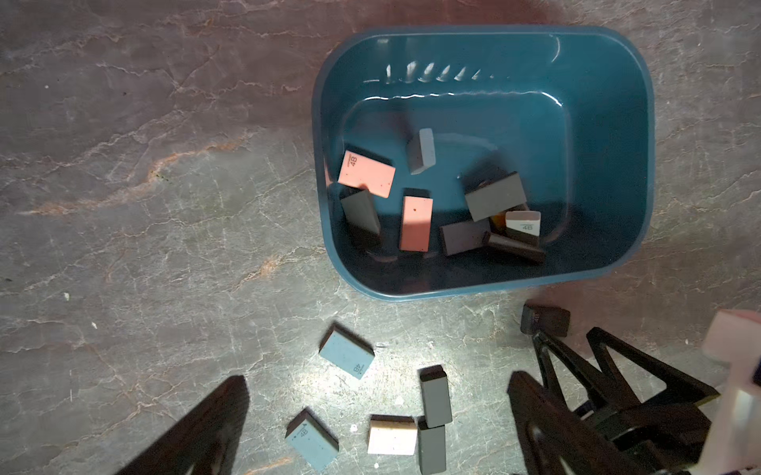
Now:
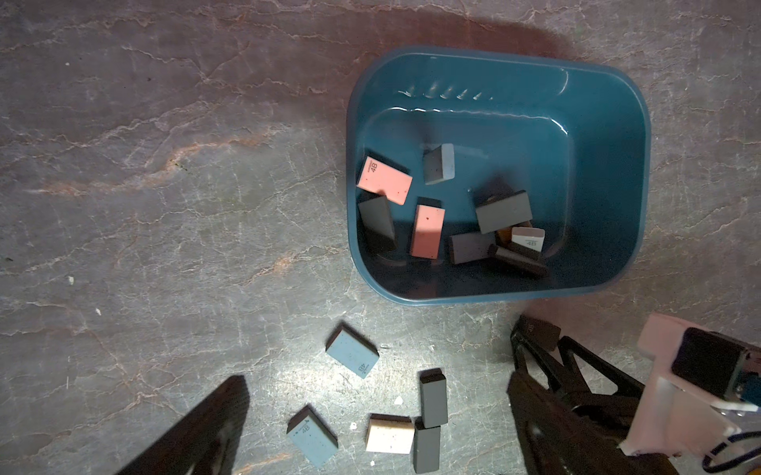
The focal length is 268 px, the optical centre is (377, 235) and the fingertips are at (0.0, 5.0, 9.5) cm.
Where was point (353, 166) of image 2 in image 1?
[329, 162]
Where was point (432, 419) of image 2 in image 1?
[435, 418]
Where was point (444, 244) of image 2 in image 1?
[435, 235]
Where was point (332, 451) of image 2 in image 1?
[333, 454]
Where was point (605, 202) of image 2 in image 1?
[609, 177]
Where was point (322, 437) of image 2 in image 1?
[321, 441]
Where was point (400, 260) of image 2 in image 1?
[389, 255]
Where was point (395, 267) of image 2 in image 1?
[383, 263]
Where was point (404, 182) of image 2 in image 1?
[386, 174]
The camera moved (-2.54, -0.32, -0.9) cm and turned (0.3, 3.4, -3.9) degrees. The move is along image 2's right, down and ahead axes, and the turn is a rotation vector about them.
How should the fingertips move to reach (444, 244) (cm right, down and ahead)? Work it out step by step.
Same point in image 1: (435, 235)
Lens distortion: small
With the camera's turn undone = (435, 235) rotated by (-0.3, -3.4, 3.9) degrees = (418, 240)
Disparity in x = 418 - 444 = -26 px
Pixels from centre = 418 - 377 = 41 px
Depth = (focal length * move right - pixels from centre * move ahead) / disparity = (268 * (-2.54) - 41 * (-0.9)) / (-26) = (-680.72 - (-36.9)) / (-26) = -643.82 / (-26) = 24.8 cm
Right of the camera = (x - centre x) * depth / focal length = (444 - 377) * 24.8 / 268 = 6.2 cm
Down from the camera = (y - centre y) * depth / focal length = (244 - 235) * 24.8 / 268 = 0.8 cm
From the fingertips = (right, down, depth) - fingertips = (6.2, 0.8, 24.8) - (0.0, 5.0, 9.5) = (6.2, -4.2, 15.3) cm
If I closed now, would that point be between the fingertips? no
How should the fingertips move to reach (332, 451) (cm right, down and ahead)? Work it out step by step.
Same point in image 1: (333, 454)
Lens distortion: small
With the camera's turn undone = (333, 454) rotated by (-0.3, -3.4, 3.9) degrees = (301, 455)
Disparity in x = 301 - 332 = -31 px
Pixels from centre = 301 - 377 = -76 px
Depth = (focal length * move right - pixels from centre * move ahead) / disparity = (268 * (-2.54) - (-76) * (-0.9)) / (-31) = (-680.72 - 68.4) / (-31) = -749.12 / (-31) = 24.2 cm
Right of the camera ≈ -4.1 cm
Down from the camera ≈ 18.3 cm
From the fingertips = (right, down, depth) - fingertips = (-4.1, 18.3, 24.2) - (0.0, 5.0, 9.5) = (-4.1, 13.3, 14.7) cm
If I closed now, would that point be between the fingertips? no
